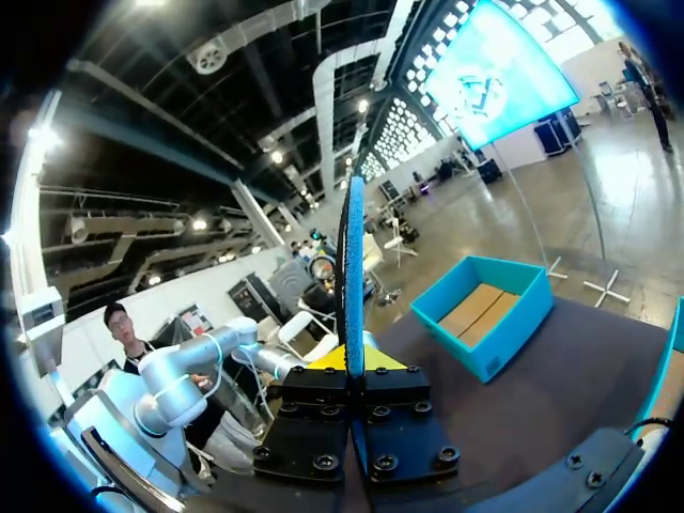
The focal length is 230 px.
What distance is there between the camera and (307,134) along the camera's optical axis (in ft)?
19.78

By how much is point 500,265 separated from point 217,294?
16.926 feet

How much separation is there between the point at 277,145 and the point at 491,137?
6370 millimetres

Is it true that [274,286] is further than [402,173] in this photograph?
No

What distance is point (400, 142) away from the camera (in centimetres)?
679.6

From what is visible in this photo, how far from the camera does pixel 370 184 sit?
6.99m

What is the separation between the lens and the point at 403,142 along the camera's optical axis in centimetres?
674.8

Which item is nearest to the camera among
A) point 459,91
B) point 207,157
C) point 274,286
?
point 459,91

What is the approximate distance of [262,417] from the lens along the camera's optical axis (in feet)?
6.92

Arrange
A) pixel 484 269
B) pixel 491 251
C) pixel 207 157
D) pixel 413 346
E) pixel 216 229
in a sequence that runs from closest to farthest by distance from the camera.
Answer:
pixel 484 269 → pixel 413 346 → pixel 491 251 → pixel 207 157 → pixel 216 229

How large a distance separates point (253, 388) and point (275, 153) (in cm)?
612.7

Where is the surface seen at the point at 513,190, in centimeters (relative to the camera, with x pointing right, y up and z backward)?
(303.3, 140.0, -343.7)

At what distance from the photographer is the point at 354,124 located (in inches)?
263.86

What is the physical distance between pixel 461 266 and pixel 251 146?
21.595 feet

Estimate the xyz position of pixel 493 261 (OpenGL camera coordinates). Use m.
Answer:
(0.434, 0.005, -0.625)

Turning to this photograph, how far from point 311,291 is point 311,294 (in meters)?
0.04

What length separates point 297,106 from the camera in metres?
4.88

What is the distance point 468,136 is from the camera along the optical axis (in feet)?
4.20

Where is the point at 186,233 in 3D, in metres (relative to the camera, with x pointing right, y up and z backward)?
(-5.264, 0.909, -5.457)

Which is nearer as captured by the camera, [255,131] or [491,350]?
[491,350]

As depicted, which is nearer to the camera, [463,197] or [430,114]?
[463,197]

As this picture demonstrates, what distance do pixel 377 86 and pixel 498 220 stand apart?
5.62m

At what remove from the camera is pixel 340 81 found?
471.5 cm
